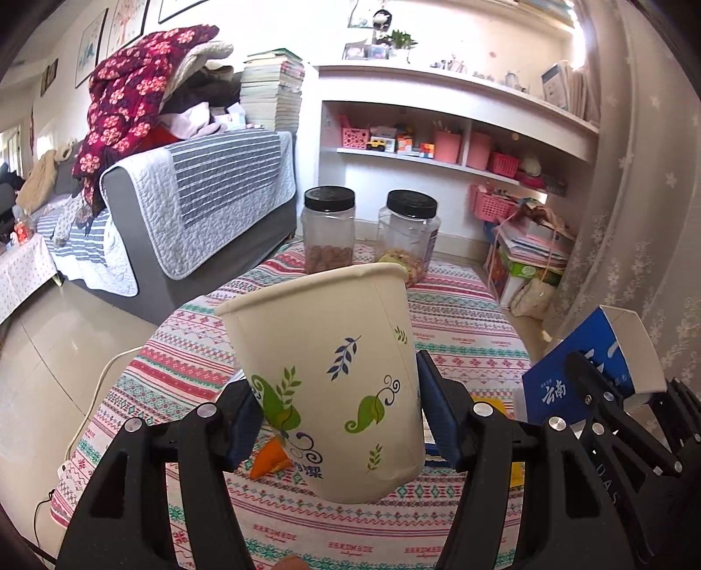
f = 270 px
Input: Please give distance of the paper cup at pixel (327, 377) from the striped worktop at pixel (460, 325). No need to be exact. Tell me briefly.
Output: 41 cm or so.
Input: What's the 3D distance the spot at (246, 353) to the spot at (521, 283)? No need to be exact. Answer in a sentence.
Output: I get 99 cm.
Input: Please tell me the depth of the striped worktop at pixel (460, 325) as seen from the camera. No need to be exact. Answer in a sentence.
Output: Its depth is about 42 cm.
